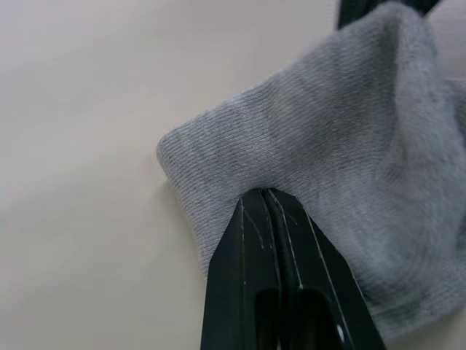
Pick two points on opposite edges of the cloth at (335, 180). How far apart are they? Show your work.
Physical span ≈ 8.0 cm
Edge pixels: (273, 76), (422, 324)
Span in the image = √((422 − 273)² + (324 − 76)²) = 289 px
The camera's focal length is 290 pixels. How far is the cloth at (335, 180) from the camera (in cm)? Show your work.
Depth = focal length × physical span ÷ span in the image = 290 × 8.0 ÷ 289 = 8.0 cm
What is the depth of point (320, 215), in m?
0.089
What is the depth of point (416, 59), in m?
0.072
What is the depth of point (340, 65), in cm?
7.9
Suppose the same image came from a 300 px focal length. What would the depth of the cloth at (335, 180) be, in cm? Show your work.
Depth = focal length × physical span ÷ span in the image = 300 × 8.0 ÷ 289 = 8.3 cm
